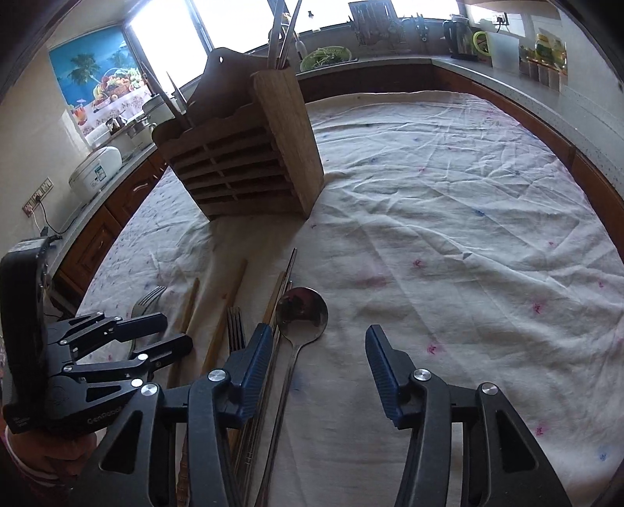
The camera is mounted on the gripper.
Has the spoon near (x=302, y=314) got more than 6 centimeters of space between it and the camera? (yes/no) yes
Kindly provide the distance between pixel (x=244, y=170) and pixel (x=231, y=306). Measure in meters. 0.119 meters
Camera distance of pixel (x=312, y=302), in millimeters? 146 millimeters
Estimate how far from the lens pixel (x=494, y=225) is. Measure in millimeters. 154 millimeters
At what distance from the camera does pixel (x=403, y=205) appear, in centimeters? 19.5 centimeters
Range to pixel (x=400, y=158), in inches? 9.6 inches
